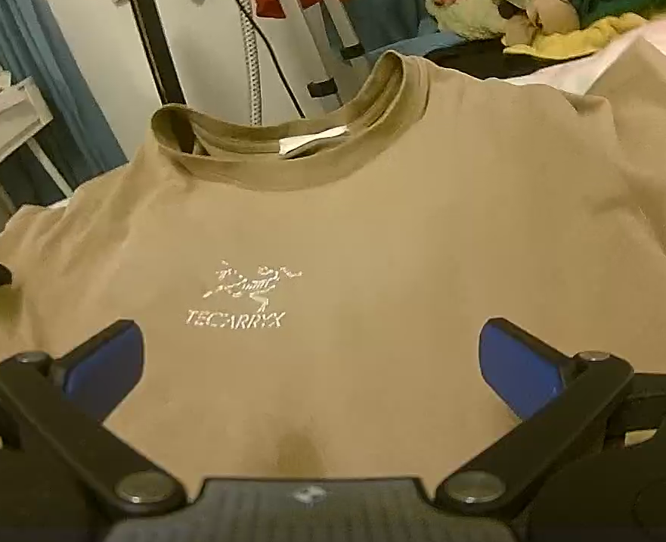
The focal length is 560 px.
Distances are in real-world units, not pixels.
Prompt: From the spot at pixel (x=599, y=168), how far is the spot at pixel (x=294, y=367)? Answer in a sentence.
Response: The distance is about 6.9 inches.

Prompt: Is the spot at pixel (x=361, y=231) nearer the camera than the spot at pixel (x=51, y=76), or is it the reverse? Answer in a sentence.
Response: It looks like the spot at pixel (x=361, y=231) is nearer.

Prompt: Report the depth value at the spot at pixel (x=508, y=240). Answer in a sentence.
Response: The depth is 10.5 inches.

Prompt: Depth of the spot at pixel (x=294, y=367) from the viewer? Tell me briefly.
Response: Looks like 10.4 inches.

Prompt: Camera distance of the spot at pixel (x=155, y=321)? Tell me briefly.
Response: About 12.8 inches from the camera.

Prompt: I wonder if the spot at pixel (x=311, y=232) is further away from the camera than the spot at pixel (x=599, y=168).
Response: Yes.

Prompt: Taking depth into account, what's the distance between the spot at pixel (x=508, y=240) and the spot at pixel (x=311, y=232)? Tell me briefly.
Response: 5.2 inches or so.

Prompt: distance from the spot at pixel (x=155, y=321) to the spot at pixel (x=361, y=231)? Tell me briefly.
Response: Around 5.3 inches, point to point.

